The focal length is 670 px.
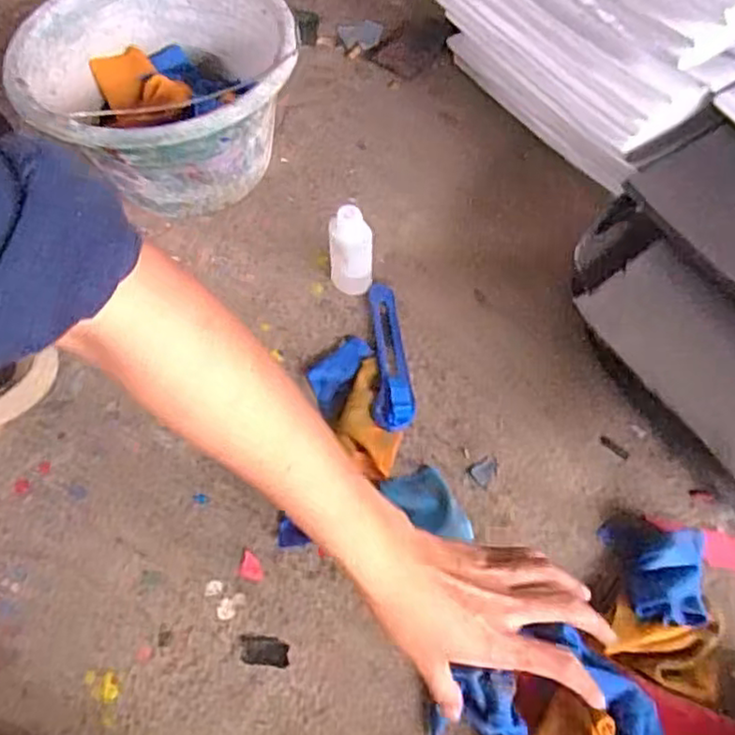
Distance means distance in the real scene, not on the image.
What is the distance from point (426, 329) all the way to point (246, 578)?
24.5cm

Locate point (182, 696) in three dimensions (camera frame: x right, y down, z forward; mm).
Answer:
(-126, 212, 489)

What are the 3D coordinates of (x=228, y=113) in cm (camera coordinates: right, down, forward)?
(-11.1, -20.3, 49.6)

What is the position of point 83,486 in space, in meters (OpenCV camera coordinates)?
(-0.226, 0.087, 0.545)

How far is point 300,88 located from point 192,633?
543 millimetres

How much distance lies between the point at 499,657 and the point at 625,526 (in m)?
0.173

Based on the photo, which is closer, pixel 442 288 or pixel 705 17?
pixel 705 17

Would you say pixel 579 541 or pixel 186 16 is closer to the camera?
pixel 579 541

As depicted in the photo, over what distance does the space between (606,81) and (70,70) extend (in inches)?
19.46

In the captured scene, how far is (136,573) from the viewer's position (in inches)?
20.46

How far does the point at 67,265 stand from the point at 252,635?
1.120ft

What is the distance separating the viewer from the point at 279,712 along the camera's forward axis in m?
0.485

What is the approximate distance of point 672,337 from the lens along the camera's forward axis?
0.473 m

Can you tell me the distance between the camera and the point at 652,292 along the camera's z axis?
0.482m

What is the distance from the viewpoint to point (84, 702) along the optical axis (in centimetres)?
48.9

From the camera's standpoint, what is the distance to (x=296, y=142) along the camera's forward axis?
2.232 feet

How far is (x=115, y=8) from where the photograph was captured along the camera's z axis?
60.6 centimetres

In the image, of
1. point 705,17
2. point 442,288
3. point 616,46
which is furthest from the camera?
point 442,288

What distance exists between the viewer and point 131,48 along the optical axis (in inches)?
24.39

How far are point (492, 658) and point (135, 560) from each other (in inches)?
10.63

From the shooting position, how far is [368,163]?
0.668m

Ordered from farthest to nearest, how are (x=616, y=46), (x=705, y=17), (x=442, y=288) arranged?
1. (x=442, y=288)
2. (x=616, y=46)
3. (x=705, y=17)
